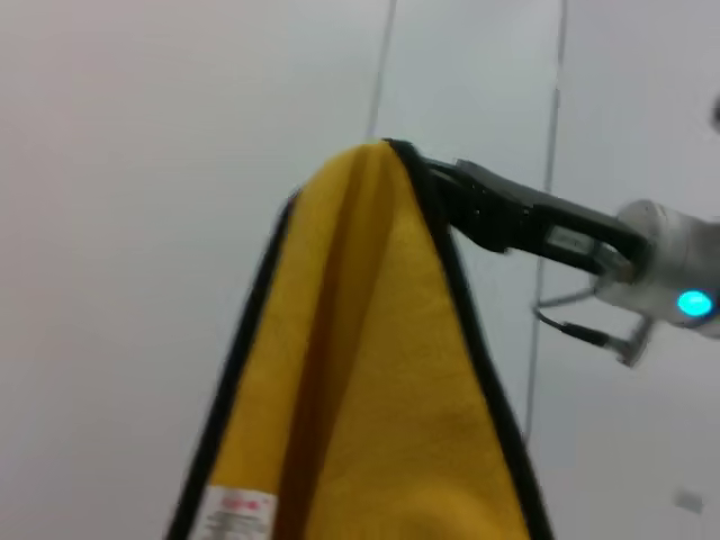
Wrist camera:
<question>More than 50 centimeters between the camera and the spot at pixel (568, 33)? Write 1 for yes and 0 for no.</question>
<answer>1</answer>
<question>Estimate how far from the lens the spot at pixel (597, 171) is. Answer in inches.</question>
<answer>The distance between the lens and the spot at pixel (597, 171) is 37.4 inches.</answer>
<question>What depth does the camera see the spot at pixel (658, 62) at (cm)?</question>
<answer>The spot at pixel (658, 62) sits 97.9 centimeters from the camera.</answer>
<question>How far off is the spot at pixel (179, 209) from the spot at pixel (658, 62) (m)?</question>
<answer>The Euclidean distance from the spot at pixel (658, 62) to the spot at pixel (179, 209) measures 0.777 meters.</answer>
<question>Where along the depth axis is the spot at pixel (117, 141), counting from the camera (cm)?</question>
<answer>From where the picture was taken, the spot at pixel (117, 141) is about 47.1 centimeters away.</answer>
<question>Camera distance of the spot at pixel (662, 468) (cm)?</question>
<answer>The depth of the spot at pixel (662, 468) is 79.4 centimeters.</answer>
